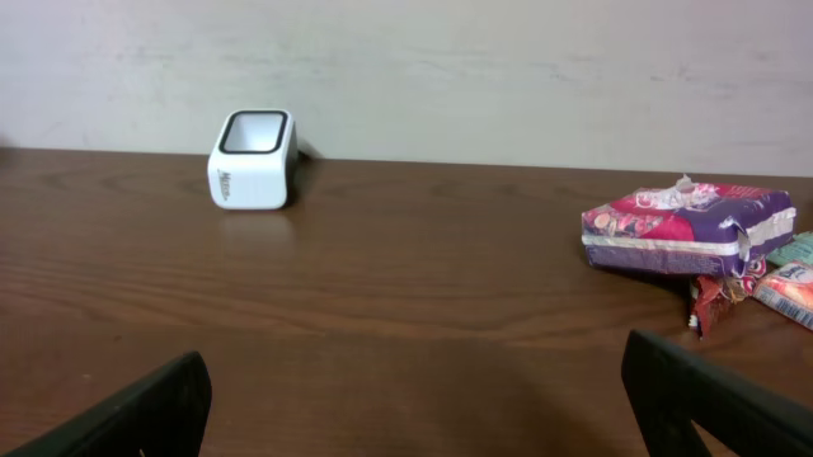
- Determine the axial distance between the fingertips and the mint-green packet located at <797, 251>. Answer in millimeters.
= 249
- Is the mint-green packet located at <797, 251> left or right of the robot hand?
= right
